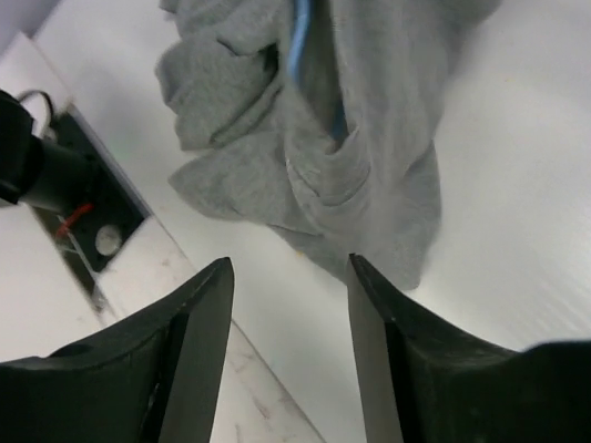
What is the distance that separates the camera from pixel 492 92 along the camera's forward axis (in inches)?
11.31

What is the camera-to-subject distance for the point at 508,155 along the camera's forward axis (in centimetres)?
27.5

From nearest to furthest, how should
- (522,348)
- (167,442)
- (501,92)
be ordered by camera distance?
(167,442) < (522,348) < (501,92)

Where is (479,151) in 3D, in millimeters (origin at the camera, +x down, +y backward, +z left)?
(-46, -283, -121)

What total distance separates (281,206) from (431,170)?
10.9cm

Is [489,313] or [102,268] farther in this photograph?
[102,268]

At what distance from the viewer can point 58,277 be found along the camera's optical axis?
0.45 metres

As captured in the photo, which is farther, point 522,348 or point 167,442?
point 522,348

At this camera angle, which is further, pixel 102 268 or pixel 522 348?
pixel 102 268

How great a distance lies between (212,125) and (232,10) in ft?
0.39

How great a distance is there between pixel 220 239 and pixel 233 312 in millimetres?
61

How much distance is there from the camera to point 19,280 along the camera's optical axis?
0.48m

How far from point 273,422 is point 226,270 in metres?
0.21

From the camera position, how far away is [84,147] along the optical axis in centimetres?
46.3

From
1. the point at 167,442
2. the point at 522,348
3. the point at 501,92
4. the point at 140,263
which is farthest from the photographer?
the point at 140,263

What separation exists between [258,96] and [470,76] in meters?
0.16

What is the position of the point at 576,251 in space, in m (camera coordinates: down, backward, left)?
(0.018, -0.247, -0.162)

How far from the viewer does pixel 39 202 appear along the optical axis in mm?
398

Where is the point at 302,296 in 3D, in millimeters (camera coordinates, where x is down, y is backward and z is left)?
(54, -319, -5)

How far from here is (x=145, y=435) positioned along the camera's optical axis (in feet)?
0.23

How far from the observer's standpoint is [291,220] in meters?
0.32

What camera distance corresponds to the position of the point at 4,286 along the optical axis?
0.49 metres

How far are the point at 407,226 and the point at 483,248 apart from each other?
49 mm
